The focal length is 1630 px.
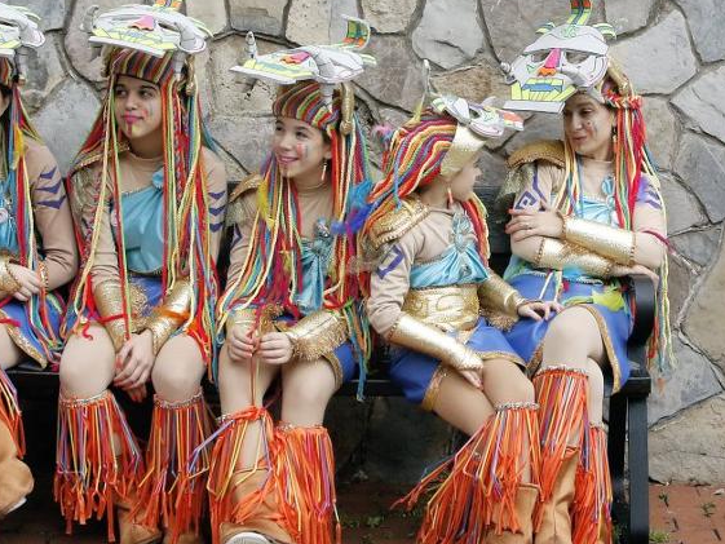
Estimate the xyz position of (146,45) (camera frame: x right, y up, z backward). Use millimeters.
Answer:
(-660, 692, -4957)

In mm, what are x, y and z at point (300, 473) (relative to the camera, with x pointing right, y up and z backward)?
(-184, -598, -4849)

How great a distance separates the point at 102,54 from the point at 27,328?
1.04m

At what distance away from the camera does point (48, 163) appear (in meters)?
5.29

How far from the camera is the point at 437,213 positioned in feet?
16.7

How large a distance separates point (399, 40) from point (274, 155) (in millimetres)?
921

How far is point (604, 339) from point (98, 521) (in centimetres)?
170

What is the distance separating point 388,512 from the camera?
557 cm

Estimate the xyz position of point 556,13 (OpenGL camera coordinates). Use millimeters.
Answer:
(690, 921, -5809)

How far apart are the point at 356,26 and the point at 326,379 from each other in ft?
3.59

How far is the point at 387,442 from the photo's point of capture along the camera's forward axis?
5.88 m

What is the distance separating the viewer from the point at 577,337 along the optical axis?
4893 millimetres

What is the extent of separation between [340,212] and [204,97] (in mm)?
978

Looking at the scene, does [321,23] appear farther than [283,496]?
Yes

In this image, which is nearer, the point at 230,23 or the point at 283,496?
the point at 283,496

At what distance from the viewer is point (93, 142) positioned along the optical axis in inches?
209

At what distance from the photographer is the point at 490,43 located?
581cm

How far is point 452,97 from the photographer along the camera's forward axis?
5.37m

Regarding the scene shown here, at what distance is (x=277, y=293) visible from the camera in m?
5.13

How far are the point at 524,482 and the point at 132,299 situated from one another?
1397 mm
